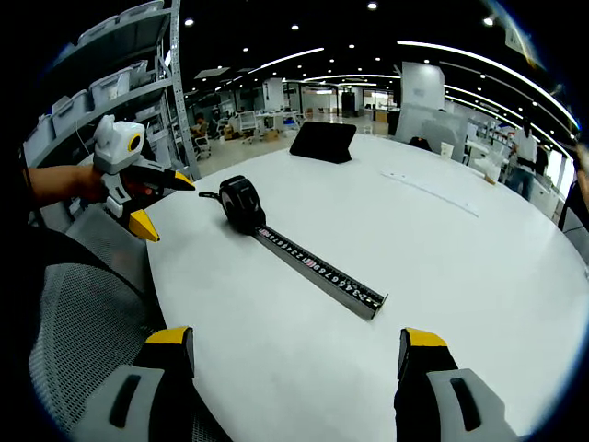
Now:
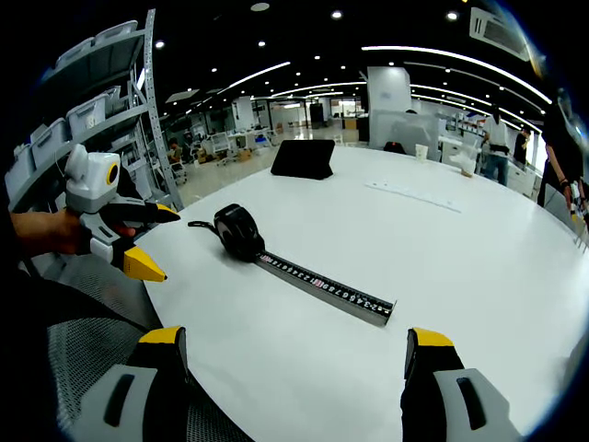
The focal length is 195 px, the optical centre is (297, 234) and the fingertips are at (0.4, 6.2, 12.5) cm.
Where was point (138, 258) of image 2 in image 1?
[140, 220]
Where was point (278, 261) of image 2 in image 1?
[275, 236]
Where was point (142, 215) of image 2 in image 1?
[159, 180]
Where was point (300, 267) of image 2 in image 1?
[295, 244]
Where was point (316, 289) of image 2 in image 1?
[306, 269]
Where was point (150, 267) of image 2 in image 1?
[147, 228]
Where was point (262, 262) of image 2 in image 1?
[260, 236]
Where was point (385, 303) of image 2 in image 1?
[375, 295]
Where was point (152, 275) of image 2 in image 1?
[147, 236]
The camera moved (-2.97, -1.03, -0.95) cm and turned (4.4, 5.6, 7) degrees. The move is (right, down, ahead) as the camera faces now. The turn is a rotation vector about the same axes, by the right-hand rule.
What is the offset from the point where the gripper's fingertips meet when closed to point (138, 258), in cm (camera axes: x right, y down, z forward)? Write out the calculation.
In image 1: (140, 220)
Lens distortion: too large to triangulate
Depth ≈ 13.8 cm
Right of the camera ≈ -15.0 cm
Down from the camera ≈ 2.3 cm
From the fingertips = (right, down, depth) − fingertips = (-15.0, 2.3, 13.8) − (0.4, 6.2, 12.5) = (-15.4, -3.9, 1.3) cm
If I closed now, would that point be between the fingertips? no
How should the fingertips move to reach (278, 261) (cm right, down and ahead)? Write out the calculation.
In image 1: (275, 236)
Lens distortion: small
Without the rotation = (275, 236) rotated by (-4.4, -5.6, -7) degrees = (257, 255)
Parallax in x = 257 − 278 = -21 px
Pixels from centre = 257 − 297 = -40 px
Depth = (focal length × move right − pixels from centre × move ahead) ÷ parallax = (195 × (-2.97) − (-40) × (-0.95)) ÷ (-21) = (-579.15 − 38) ÷ (-21) = -617.15 ÷ (-21) = 29.4 cm
Right of the camera = (x − centre x) × depth ÷ focal length = (278 − 297) × 29.4 ÷ 195 = -2.9 cm
Down from the camera = (y − centre y) × depth ÷ focal length = (261 − 234) × 29.4 ÷ 195 = 4.1 cm
From the fingertips = (right, down, depth) − fingertips = (-2.9, 4.1, 29.4) − (0.4, 6.2, 12.5) = (-3.3, -2.1, 16.9) cm
If I closed now, would that point be between the fingertips? no
